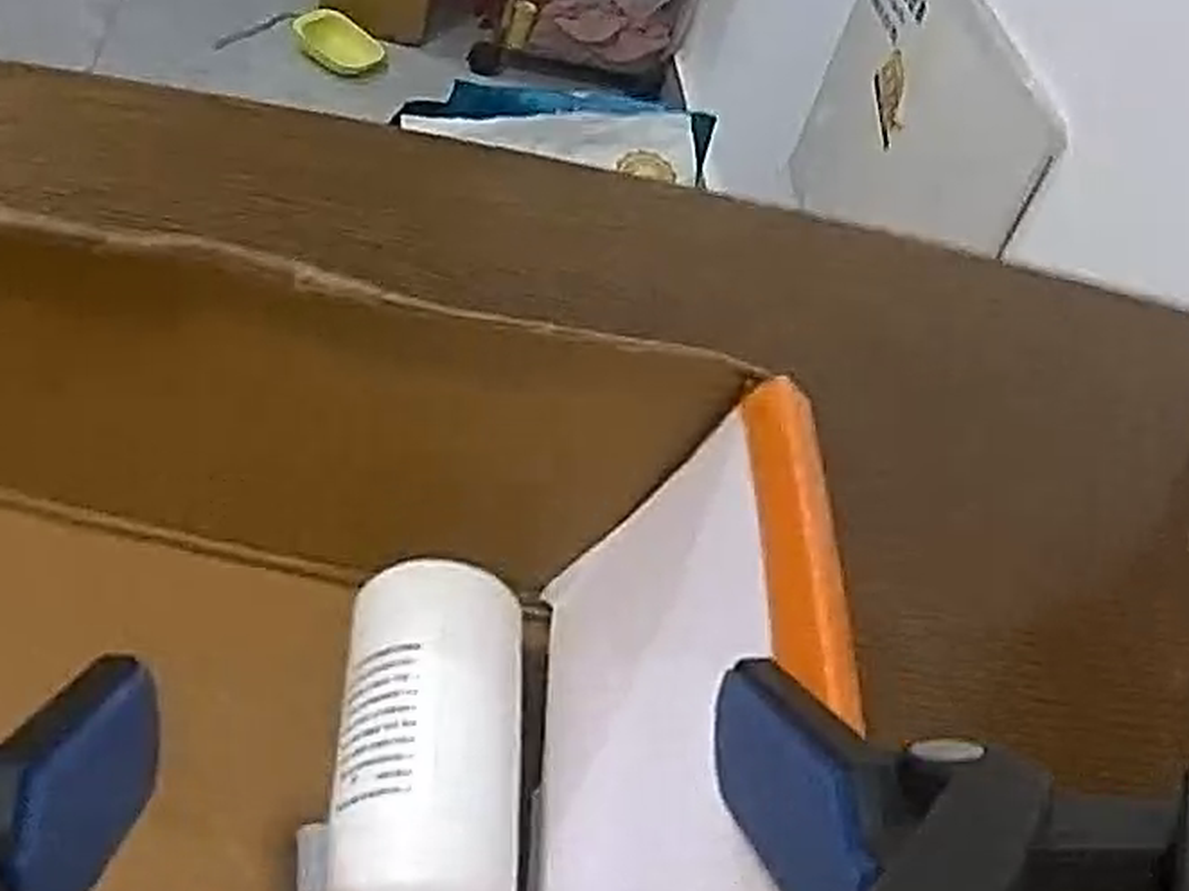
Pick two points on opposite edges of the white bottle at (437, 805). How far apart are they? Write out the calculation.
Real span: about 2.8 cm
Edge pixels: (328, 802), (522, 808)
Span in the image = sqrt((522 - 328)^2 + (808 - 802)^2) = 194 px
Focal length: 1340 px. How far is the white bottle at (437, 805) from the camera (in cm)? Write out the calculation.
Depth = focal length * real span / span in the image = 1340 * 2.8 / 194 = 19.3 cm
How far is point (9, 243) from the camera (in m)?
0.196
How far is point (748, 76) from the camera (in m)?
1.583
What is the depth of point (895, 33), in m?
1.136
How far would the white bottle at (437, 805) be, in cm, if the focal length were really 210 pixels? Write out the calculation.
Depth = focal length * real span / span in the image = 210 * 2.8 / 194 = 3.0 cm
